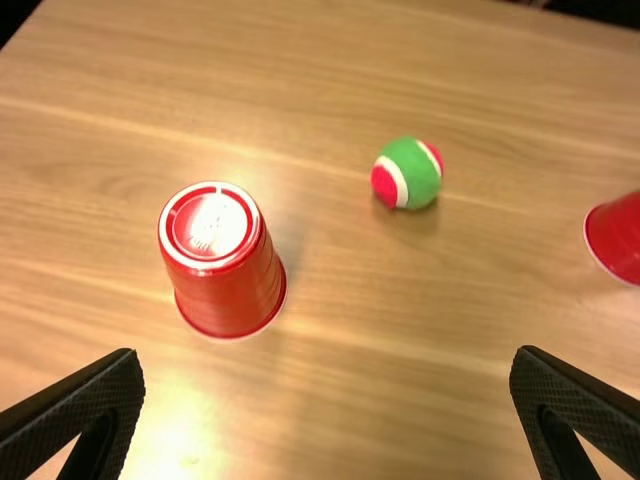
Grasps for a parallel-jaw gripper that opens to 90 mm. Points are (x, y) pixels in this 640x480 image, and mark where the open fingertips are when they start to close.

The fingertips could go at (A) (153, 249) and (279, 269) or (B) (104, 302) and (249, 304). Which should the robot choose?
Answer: A

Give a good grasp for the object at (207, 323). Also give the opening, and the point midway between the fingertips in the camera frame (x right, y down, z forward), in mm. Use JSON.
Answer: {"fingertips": [[153, 279], [283, 240]], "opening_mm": 86, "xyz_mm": [-67, 14, 256]}

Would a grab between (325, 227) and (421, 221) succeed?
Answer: No

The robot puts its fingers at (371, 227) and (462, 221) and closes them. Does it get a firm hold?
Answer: No

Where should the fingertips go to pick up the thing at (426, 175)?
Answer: [[365, 158], [447, 198]]

